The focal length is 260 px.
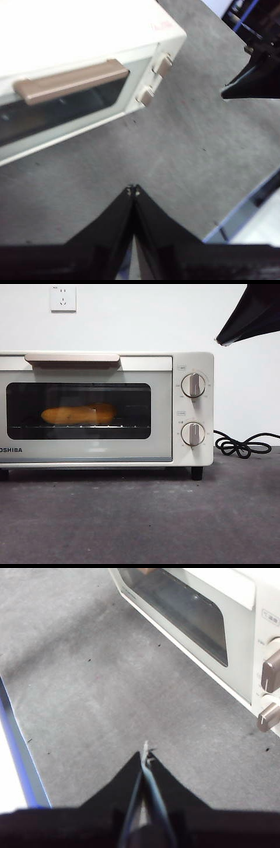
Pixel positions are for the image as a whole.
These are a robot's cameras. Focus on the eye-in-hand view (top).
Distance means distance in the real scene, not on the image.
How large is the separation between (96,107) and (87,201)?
150 millimetres

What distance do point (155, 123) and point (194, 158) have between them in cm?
11.0

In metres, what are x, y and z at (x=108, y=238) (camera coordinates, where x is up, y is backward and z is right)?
(-0.030, -0.081, -0.010)

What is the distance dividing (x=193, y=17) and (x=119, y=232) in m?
0.95

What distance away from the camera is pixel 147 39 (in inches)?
14.16

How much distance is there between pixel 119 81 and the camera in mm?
393

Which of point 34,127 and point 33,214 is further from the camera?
point 33,214

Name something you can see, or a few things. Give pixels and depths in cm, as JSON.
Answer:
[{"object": "oven", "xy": [53, 76], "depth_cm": 27.8}]

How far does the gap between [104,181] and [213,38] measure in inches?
26.03

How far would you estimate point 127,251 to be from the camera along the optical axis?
0.10 m

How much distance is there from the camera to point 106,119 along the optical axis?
48.3 cm

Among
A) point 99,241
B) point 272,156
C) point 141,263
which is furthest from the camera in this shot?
point 272,156

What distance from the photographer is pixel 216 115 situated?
0.66 m

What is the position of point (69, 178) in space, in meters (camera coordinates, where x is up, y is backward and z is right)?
(-0.062, -0.429, -0.115)

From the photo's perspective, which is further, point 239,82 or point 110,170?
point 110,170

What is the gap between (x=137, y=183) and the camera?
18.50 inches

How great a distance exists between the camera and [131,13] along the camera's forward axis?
14.87 inches

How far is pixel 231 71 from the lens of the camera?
809mm
